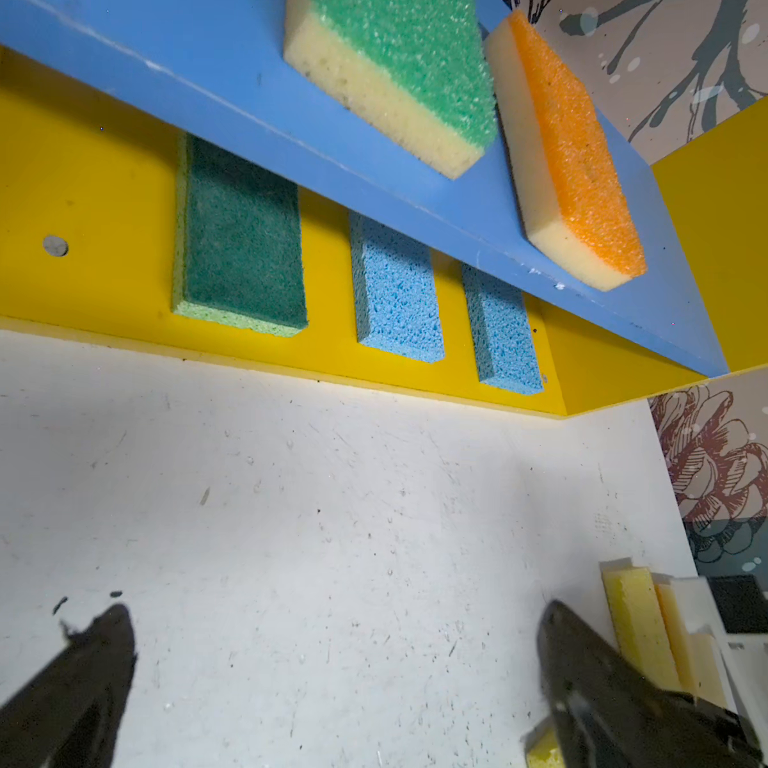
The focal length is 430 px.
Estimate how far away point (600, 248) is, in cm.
18.3
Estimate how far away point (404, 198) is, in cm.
13.4
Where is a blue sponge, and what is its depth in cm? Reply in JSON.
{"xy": [394, 278], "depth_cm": 31.4}
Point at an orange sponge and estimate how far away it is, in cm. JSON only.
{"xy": [569, 193], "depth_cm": 17.0}
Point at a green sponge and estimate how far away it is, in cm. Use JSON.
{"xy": [240, 230], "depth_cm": 23.5}
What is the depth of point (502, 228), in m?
0.17
